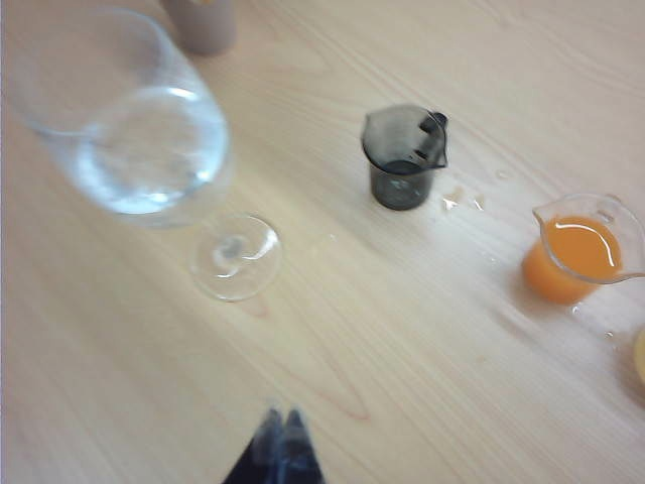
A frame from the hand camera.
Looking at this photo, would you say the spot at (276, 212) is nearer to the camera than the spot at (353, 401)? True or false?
false
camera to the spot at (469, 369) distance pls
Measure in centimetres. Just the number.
31.5
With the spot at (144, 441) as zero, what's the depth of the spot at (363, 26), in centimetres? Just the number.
12.7
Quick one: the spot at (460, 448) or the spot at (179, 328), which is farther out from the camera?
spot at (179, 328)
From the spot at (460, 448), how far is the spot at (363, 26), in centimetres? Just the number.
37.6
